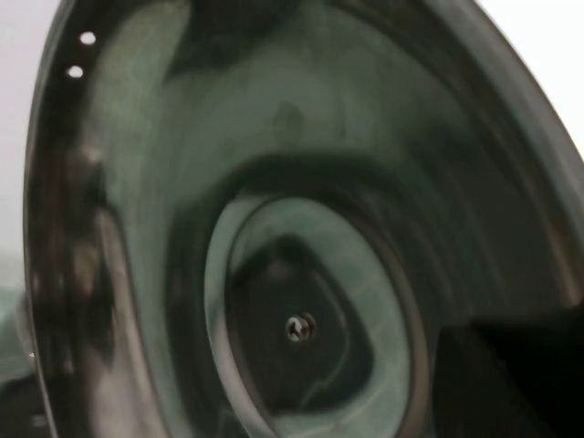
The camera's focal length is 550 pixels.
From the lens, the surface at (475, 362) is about 3.7 in away.
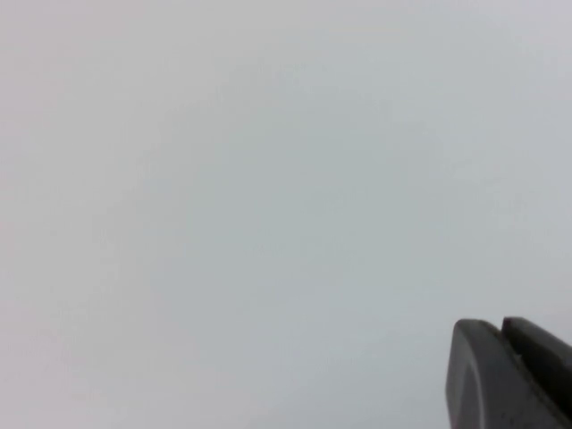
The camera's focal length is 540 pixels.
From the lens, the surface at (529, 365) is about 3.7 in away.
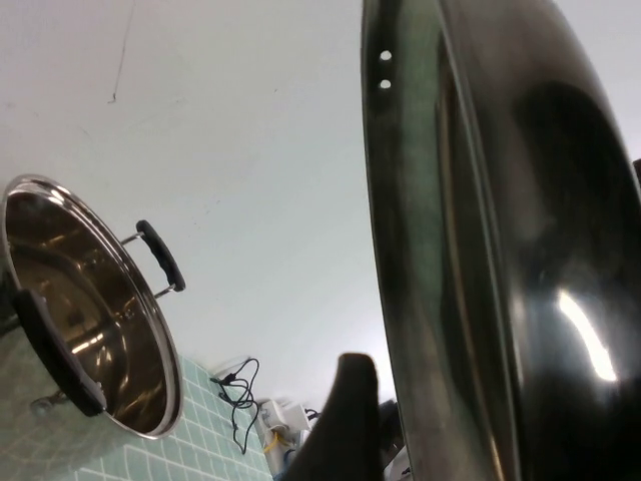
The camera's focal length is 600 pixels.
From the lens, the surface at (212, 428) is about 38.0 in away.
